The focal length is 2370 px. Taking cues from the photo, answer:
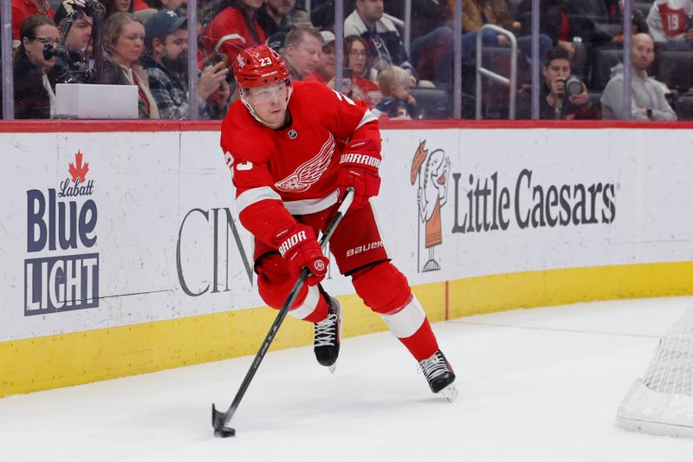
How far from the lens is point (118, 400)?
25.2 feet

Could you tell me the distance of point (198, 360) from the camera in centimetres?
900

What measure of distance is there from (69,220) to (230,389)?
31.2 inches

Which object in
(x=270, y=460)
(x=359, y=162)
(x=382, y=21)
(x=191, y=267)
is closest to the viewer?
(x=270, y=460)

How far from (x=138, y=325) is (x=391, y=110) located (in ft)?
9.23

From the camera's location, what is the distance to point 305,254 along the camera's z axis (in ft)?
22.4

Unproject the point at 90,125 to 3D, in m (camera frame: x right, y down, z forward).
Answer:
(-0.88, -0.36, 8.15)

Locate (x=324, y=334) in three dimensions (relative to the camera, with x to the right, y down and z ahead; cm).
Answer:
(-7, 35, 796)

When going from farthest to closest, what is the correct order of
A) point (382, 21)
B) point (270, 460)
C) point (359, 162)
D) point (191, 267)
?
1. point (382, 21)
2. point (191, 267)
3. point (359, 162)
4. point (270, 460)

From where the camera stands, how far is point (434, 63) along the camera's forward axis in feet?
37.9

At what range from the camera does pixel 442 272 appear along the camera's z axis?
36.6 feet

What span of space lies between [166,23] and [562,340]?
2.25 m

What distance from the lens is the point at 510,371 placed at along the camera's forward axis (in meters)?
8.61

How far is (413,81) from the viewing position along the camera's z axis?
11359 millimetres

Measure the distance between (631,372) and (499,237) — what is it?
3.17 m

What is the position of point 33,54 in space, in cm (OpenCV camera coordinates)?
(-107, -61, 812)

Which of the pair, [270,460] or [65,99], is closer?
[270,460]

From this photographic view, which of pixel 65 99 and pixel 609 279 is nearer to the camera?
pixel 65 99

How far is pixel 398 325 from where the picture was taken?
7633 mm

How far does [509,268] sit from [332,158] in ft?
14.2

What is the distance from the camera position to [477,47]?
39.0 feet

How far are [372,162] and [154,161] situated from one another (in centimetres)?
149
